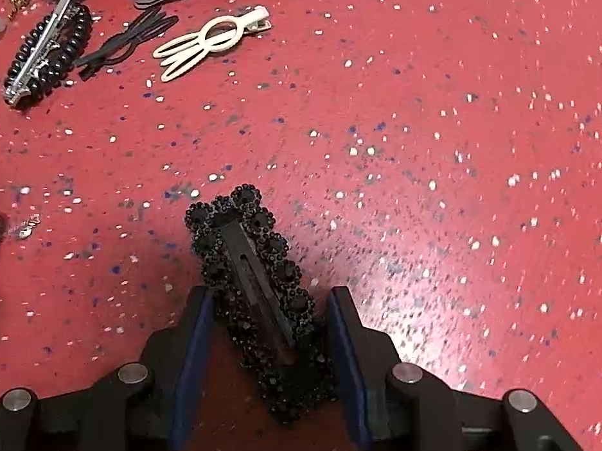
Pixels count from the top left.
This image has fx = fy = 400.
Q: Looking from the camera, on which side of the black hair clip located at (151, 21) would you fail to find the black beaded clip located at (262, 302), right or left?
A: Left.
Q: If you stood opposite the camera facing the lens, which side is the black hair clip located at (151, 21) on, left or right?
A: Right.
